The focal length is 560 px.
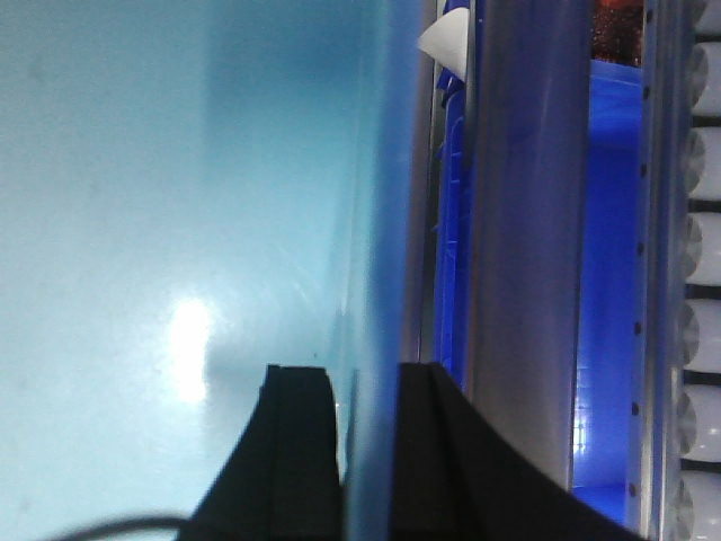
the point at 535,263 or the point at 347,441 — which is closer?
the point at 347,441

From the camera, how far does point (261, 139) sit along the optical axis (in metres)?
0.17

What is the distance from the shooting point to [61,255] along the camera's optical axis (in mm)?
171

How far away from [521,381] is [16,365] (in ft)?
0.54

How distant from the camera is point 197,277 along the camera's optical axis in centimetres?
17.1

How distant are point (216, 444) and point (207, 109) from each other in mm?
105

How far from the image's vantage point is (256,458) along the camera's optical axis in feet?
0.27

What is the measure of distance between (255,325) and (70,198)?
0.221 ft

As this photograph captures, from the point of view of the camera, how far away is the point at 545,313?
0.20 meters

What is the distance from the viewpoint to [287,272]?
0.18 metres

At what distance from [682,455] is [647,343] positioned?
0.05 metres

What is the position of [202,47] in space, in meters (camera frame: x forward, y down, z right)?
(0.173, -0.063, -0.049)

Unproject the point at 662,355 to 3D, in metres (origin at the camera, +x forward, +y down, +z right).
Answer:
(0.233, 0.043, 0.125)

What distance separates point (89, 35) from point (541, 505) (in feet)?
0.57

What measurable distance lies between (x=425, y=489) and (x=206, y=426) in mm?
116

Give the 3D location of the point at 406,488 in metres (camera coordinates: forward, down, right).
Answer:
(0.078, 0.033, 0.006)

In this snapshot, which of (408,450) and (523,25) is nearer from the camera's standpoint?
(408,450)

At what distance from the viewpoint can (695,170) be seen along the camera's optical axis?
0.23 m

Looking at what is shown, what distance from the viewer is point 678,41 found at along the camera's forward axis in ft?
0.78

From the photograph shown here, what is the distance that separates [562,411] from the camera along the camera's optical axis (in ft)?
0.64
